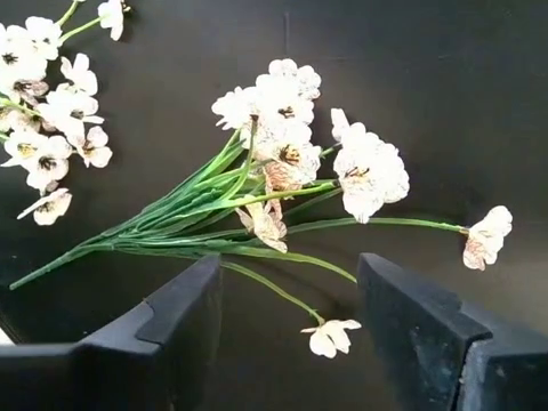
distance camera pixel x=166, y=186
(in cm)
Approximately 25.0 centimeters.

How much distance separates the camera from pixel x=156, y=146, in cm?
Looks like 24.8 centimeters.

Determine whether pixel x=524, y=321 is positioned farther from the camera than pixel x=151, y=179.
no

How far back from the lens is pixel x=399, y=105, in cm?
Roughly 19.4 centimeters.

Please tell me the depth of pixel x=348, y=385 as seen from the camera. (in cm)
It's 22.6 centimeters away.

Does pixel x=161, y=232 fall at a range of less than 50 centimeters from the camera?
yes

how far is it pixel x=399, y=105 to pixel x=161, y=232
(in cm)
That's roughly 16.1 centimeters.

